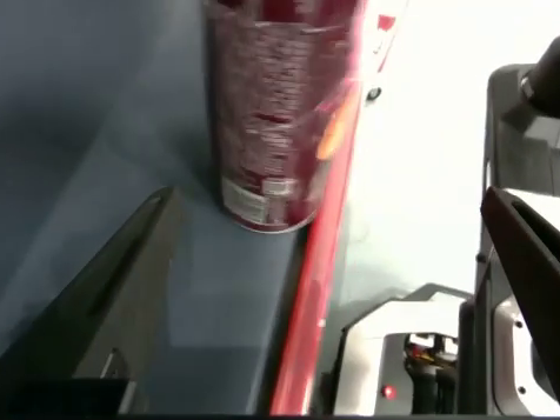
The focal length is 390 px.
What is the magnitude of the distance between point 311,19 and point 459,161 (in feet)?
4.980

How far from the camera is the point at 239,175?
187mm

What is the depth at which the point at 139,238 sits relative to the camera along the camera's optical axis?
102mm

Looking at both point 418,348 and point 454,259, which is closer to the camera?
point 418,348

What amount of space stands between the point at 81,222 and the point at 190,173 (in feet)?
0.219

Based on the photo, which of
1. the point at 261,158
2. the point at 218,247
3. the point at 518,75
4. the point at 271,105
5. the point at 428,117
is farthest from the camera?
the point at 428,117

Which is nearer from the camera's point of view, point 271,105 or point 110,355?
point 110,355

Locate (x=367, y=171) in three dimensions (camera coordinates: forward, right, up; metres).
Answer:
(1.442, 0.330, 0.145)

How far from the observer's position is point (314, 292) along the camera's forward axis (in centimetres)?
22.6

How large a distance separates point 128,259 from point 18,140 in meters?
0.206

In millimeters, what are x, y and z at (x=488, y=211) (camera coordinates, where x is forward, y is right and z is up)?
(120, 67, 0)

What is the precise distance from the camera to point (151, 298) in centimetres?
10.1

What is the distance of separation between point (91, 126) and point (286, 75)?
0.175m

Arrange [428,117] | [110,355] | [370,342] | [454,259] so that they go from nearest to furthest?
[110,355] < [370,342] < [454,259] < [428,117]

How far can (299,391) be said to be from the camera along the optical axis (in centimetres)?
20.5

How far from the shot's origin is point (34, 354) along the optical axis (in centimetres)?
7.3

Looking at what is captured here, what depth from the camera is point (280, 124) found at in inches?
6.02

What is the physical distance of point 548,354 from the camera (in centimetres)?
8.9

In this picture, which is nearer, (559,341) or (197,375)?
(559,341)

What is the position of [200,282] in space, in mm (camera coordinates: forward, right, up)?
(214, -43, -40)

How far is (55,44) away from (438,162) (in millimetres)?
1420

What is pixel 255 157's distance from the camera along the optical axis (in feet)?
0.561
